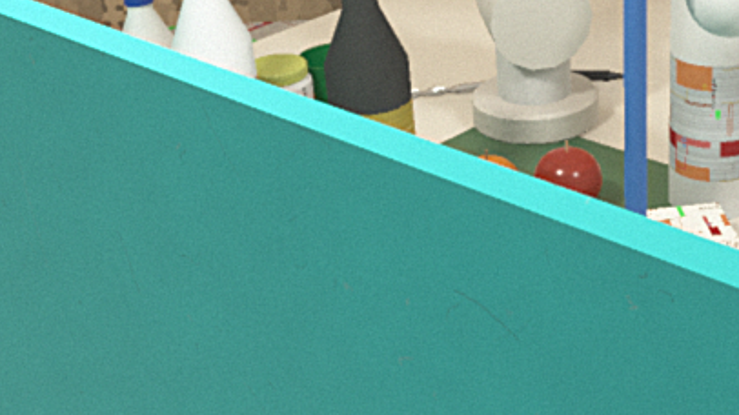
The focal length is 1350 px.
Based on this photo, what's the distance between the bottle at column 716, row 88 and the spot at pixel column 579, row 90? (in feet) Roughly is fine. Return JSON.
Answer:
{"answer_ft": 1}
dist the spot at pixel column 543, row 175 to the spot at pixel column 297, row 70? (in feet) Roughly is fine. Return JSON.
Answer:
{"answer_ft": 1}
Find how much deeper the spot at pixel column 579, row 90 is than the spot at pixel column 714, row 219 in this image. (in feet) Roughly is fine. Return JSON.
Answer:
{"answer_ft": 1}
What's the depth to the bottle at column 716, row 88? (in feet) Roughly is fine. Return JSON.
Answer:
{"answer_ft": 4}
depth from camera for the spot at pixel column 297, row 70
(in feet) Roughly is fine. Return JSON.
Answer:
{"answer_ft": 5}
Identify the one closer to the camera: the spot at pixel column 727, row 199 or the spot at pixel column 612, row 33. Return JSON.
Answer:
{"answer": "spot at pixel column 727, row 199"}
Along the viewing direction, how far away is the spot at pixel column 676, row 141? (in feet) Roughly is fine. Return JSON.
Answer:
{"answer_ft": 4}
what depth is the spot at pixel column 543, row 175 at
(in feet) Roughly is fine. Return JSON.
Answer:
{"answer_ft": 4}
